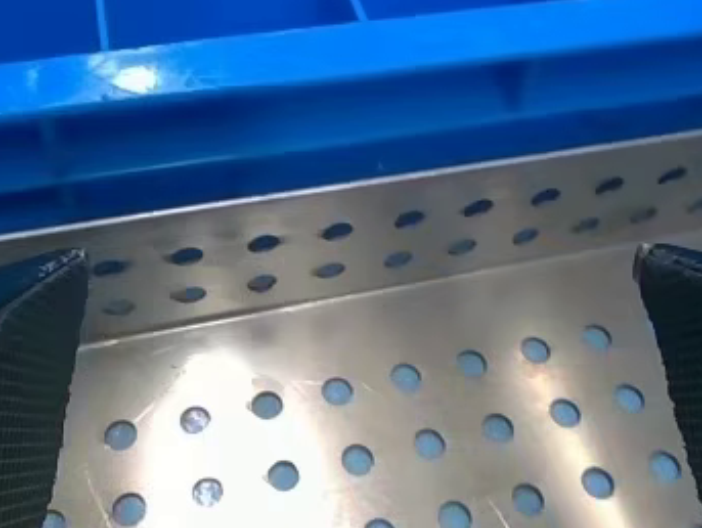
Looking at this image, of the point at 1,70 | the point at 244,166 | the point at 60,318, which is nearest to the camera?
the point at 60,318

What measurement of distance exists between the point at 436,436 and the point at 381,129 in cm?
6.6

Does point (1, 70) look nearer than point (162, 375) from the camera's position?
Yes

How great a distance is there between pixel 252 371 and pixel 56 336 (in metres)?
0.093

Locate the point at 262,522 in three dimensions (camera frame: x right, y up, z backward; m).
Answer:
(-0.018, -0.051, -0.164)

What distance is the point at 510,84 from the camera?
16.6 cm

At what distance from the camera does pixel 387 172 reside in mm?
181

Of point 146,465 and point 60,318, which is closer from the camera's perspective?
point 60,318

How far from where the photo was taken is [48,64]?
135mm

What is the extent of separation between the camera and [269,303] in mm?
185

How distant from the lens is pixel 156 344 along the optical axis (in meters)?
0.179

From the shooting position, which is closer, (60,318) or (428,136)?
(60,318)

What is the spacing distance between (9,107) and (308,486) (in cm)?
9.4

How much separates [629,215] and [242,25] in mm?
106

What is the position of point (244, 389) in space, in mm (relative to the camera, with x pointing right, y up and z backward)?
(-23, -27, -177)

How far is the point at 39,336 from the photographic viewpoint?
0.271 ft

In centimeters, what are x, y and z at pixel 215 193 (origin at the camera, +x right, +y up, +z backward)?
(-2.9, 1.5, -16.9)

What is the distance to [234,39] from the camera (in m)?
0.144

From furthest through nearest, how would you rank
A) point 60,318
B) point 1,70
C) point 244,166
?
point 244,166
point 1,70
point 60,318

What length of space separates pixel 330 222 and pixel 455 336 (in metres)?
0.046

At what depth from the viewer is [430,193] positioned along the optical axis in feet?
0.541

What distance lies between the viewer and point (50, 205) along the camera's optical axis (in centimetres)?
15.6

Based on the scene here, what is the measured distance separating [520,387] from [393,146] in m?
0.060
